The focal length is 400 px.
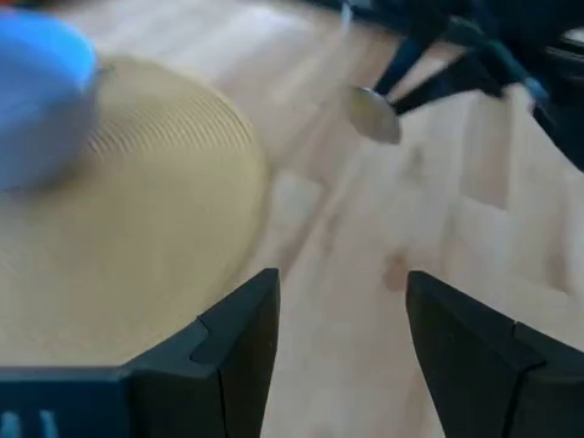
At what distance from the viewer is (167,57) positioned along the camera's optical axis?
0.430 m

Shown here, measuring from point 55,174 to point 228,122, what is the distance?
144 mm

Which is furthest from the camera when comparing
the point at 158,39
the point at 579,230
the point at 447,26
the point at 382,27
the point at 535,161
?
the point at 382,27

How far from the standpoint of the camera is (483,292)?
264 millimetres

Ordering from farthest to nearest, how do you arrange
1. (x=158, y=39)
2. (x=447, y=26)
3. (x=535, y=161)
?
1. (x=158, y=39)
2. (x=535, y=161)
3. (x=447, y=26)

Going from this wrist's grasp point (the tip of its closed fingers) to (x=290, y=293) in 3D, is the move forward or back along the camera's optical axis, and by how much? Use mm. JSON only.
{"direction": "forward", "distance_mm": 142}

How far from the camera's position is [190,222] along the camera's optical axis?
279 mm

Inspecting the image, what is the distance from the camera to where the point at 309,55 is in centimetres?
47.0

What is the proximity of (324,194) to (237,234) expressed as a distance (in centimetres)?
7.9

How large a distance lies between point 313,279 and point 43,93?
25.0 cm

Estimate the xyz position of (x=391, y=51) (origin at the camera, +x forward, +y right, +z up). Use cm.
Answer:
(50.2, 12.8, 21.6)

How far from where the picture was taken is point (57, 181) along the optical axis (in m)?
0.293

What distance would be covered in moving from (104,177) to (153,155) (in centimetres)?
4.2

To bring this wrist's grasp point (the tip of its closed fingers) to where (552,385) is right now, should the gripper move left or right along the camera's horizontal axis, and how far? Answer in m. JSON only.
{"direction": "right", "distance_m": 0.019}

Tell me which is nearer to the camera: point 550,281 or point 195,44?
point 550,281

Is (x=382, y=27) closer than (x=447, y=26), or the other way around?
(x=447, y=26)

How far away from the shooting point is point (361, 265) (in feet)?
0.884

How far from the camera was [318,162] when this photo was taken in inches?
13.33

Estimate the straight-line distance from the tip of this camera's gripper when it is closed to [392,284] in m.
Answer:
0.163

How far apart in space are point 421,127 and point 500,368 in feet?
1.199

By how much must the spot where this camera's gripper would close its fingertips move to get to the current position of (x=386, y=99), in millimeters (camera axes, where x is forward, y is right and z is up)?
(118, 38, 90)

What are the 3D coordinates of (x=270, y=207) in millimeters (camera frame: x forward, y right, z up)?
(298, -16, 9)

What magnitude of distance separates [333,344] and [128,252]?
143mm

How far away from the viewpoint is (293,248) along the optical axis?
0.274m

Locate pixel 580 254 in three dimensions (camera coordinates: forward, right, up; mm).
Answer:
(296, 229, -28)

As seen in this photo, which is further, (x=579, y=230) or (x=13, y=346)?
(x=579, y=230)

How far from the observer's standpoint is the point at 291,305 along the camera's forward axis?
245mm
